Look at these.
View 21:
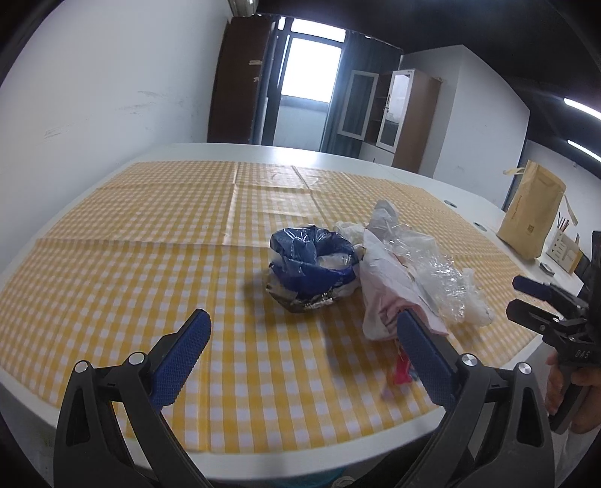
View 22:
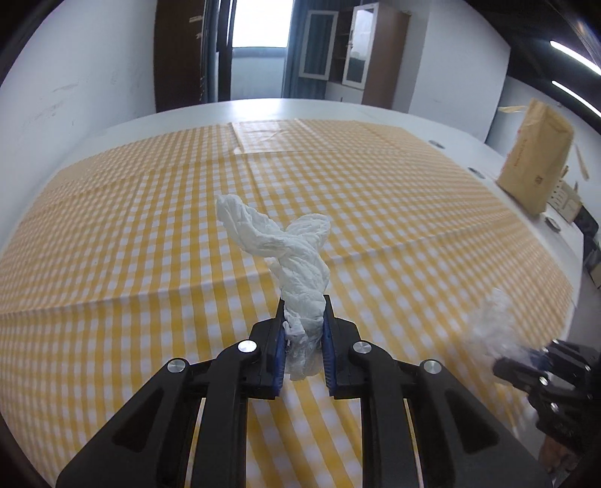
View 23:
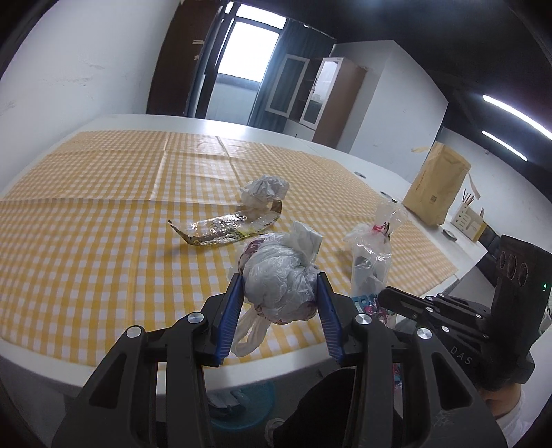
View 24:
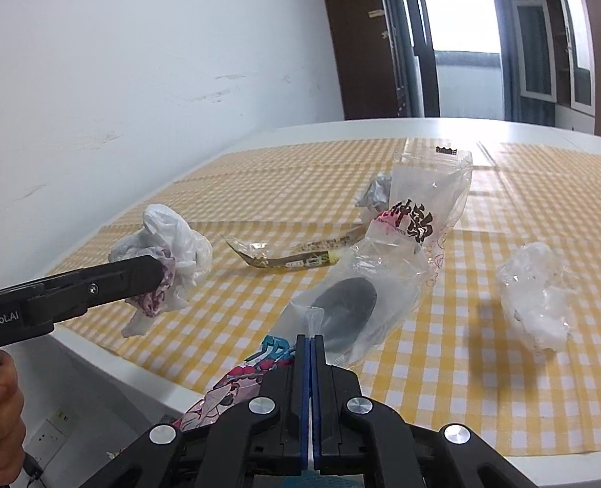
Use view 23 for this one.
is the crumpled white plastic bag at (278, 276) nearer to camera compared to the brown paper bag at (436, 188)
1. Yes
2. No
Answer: 1
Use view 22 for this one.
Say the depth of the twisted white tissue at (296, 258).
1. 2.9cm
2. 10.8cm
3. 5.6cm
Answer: 2
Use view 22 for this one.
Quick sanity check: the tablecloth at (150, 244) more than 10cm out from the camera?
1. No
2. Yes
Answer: 2
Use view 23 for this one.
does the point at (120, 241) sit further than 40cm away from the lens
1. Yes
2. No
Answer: 2
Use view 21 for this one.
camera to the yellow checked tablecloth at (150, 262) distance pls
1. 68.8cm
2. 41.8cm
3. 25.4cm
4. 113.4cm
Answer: 3
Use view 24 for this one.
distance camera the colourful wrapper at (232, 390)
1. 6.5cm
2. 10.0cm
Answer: 2
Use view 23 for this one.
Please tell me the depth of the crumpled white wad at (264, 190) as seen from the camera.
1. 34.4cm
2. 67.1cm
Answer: 1
